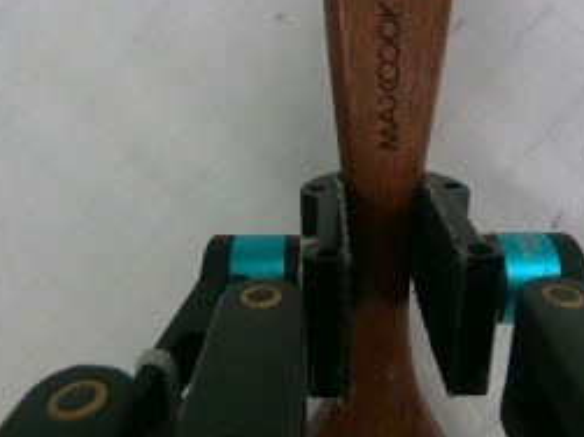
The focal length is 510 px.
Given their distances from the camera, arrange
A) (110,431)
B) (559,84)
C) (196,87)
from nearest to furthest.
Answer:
1. (110,431)
2. (559,84)
3. (196,87)

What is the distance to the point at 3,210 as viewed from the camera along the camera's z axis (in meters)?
0.154

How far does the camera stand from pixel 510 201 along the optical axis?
0.117 meters

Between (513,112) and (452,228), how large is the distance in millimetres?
56

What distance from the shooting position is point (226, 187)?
0.135 m

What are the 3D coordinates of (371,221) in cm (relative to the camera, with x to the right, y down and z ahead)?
(1.4, 0.1, 8.9)

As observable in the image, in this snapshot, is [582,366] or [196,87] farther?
[196,87]

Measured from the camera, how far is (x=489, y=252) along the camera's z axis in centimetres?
7.0

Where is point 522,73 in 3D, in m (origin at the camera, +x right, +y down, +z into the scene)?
(0.054, -0.034, 0.113)

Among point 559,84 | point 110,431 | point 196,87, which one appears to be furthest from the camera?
point 196,87

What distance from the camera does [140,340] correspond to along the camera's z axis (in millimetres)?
144

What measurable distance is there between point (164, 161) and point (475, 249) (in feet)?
0.306

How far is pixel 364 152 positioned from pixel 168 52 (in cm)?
7.5

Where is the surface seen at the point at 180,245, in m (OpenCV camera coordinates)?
(-0.030, 0.007, 0.139)

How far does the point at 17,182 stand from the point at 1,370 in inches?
2.24

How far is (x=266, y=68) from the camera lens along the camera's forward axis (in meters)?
0.129

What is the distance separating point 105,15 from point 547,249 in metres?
0.125

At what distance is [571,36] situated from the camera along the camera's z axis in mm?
110

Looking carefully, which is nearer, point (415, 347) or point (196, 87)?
point (415, 347)

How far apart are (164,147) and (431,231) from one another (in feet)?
0.273

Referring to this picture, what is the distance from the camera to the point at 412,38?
0.249ft

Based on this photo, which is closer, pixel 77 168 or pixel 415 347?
pixel 415 347

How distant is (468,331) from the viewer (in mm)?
73
